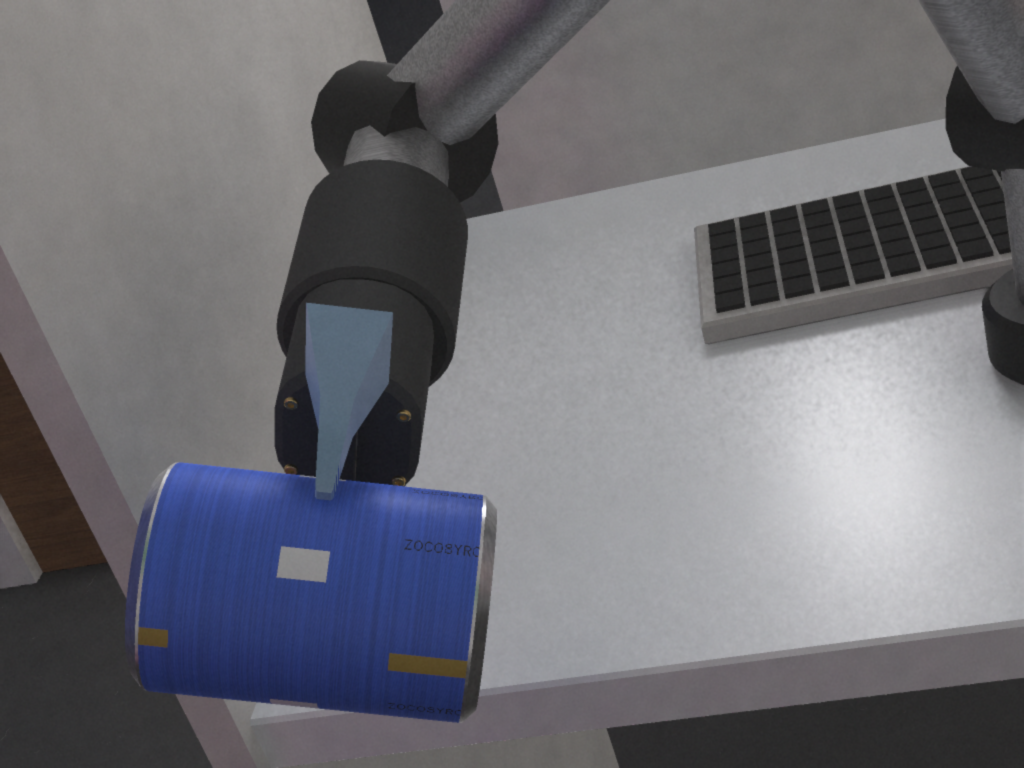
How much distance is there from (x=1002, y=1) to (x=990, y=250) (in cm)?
22.4

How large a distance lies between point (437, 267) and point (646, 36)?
76.7 cm

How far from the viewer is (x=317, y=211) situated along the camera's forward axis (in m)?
0.597

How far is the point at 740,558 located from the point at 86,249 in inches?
12.01

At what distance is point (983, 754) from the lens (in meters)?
1.394

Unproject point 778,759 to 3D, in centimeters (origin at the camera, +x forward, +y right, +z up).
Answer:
(145.9, 26.1, -36.8)

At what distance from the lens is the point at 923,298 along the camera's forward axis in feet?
2.612

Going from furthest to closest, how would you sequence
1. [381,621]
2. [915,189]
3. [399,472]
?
[915,189] > [399,472] > [381,621]

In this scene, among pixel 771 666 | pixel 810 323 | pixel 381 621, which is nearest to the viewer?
pixel 381 621

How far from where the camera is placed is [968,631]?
22.78 inches

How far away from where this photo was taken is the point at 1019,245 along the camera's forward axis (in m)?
0.683

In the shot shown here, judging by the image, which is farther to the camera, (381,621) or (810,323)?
(810,323)

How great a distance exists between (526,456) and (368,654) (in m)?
0.329

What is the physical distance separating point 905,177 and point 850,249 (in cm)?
12.5

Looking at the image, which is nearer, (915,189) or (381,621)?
(381,621)

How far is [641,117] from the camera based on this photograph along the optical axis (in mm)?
1324

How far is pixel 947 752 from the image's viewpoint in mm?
1408

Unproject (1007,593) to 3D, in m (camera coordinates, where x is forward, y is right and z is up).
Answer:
(0.589, 0.196, -0.083)

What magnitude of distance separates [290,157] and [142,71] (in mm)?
165

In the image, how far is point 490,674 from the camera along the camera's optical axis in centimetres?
63.3

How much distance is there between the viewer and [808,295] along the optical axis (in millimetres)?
809

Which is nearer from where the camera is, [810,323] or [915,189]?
[810,323]

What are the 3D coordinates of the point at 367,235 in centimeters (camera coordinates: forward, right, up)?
(57.0, -5.5, 5.7)
